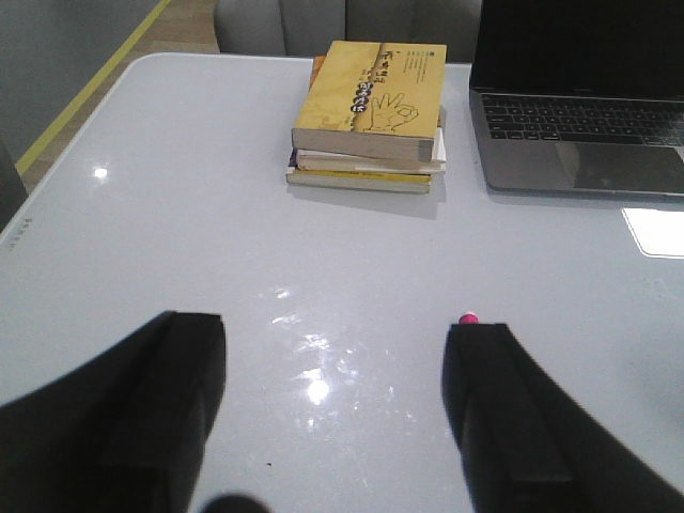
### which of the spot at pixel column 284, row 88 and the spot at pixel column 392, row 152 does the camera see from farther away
Between the spot at pixel column 284, row 88 and the spot at pixel column 392, row 152, the object deeper in the scene is the spot at pixel column 284, row 88.

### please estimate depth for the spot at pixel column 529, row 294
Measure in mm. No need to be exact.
The range from the camera to the spot at pixel column 529, row 294 is 458mm.

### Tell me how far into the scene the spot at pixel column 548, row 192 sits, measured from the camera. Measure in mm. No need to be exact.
The scene depth at the spot at pixel column 548, row 192 is 554mm.

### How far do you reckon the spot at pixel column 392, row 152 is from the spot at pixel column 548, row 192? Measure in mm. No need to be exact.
As the crow flies, the spot at pixel column 392, row 152 to the spot at pixel column 548, row 192 is 172mm.

